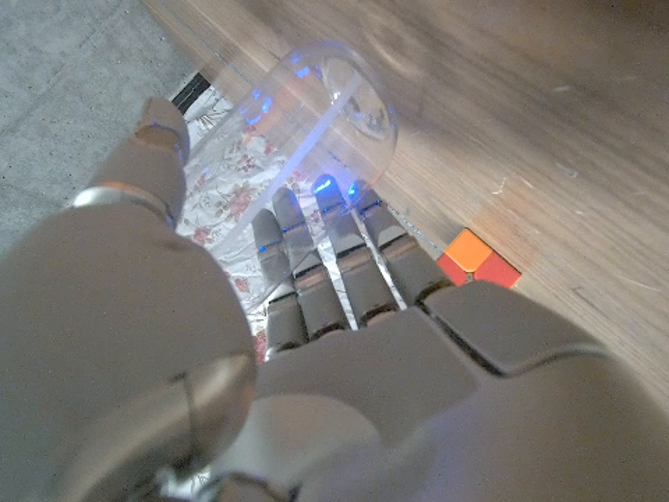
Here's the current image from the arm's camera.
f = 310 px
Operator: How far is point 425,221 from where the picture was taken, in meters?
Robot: 0.302 meters, roughly.
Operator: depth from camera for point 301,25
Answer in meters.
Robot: 0.211 meters.
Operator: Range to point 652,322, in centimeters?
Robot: 16.0 centimeters.
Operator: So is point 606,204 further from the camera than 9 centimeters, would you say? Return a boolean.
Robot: True
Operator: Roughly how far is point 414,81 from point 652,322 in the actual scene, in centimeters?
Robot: About 16.1 centimeters.
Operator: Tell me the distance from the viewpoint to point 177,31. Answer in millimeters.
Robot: Point 177,31 sits about 581 millimeters away.
